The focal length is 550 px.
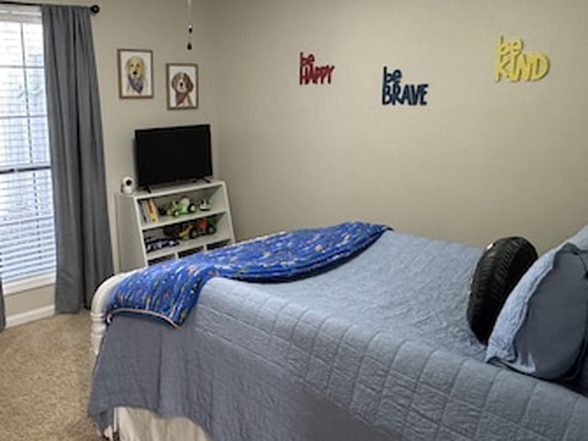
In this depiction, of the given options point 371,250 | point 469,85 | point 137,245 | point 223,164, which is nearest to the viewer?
point 371,250

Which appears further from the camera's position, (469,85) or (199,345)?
(469,85)

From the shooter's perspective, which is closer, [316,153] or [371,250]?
[371,250]

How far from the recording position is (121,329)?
87.5 inches

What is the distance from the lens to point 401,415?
1540mm

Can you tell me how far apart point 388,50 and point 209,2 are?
172 cm

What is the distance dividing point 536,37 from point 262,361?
7.65ft

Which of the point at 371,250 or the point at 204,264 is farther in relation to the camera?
the point at 371,250

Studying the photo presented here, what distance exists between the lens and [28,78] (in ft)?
11.1

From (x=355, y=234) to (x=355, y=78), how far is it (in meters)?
1.39

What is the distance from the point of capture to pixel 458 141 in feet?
11.3

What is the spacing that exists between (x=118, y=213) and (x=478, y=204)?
2.46 m

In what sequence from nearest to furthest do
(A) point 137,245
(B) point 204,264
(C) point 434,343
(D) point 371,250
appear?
(C) point 434,343
(B) point 204,264
(D) point 371,250
(A) point 137,245

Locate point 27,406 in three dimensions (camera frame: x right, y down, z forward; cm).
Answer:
(-135, 95, 262)

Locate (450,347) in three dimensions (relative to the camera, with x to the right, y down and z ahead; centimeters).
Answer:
(44, 37, 172)

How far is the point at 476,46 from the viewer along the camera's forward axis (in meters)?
3.29

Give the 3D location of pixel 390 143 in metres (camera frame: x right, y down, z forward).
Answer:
(0.61, -0.51, 3.73)

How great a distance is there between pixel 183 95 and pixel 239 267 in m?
2.56

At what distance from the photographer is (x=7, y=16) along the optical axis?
3.21m

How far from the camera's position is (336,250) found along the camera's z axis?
8.68 feet

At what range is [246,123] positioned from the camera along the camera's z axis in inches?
177

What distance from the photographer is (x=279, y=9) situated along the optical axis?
409cm

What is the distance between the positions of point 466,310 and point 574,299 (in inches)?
23.5
